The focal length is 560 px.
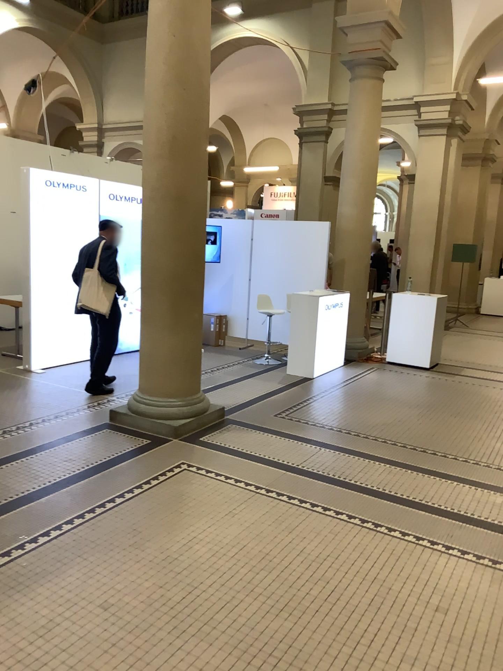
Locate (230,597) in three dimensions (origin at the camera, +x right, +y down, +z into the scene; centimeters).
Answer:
(-10, 118, 251)

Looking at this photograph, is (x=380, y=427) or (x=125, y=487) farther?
(x=380, y=427)

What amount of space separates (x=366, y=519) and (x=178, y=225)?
2.59 m

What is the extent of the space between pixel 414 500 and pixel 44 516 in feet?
7.35

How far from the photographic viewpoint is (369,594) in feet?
8.48

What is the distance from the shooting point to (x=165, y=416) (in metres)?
4.55

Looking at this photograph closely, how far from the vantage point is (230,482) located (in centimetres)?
371

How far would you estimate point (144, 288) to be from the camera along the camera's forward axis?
4.49m

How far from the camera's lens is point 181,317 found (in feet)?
15.0

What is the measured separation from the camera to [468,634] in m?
2.36

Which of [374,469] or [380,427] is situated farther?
[380,427]

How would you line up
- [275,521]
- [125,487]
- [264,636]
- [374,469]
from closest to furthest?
[264,636] < [275,521] < [125,487] < [374,469]

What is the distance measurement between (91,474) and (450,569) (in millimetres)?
2255

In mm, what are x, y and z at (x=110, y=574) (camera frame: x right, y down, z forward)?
(-671, 1132, 2633)

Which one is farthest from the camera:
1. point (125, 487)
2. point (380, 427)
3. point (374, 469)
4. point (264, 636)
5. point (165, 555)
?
point (380, 427)

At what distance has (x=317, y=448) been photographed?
4.40 m

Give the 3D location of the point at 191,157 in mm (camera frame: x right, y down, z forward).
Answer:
(-482, -1384, 4395)

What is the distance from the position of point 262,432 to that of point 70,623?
8.40 feet

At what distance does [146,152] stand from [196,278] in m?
1.04

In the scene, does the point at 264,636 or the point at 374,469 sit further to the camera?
the point at 374,469

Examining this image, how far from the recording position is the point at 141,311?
453cm

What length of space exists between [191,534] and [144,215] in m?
2.48

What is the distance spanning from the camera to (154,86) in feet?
13.7
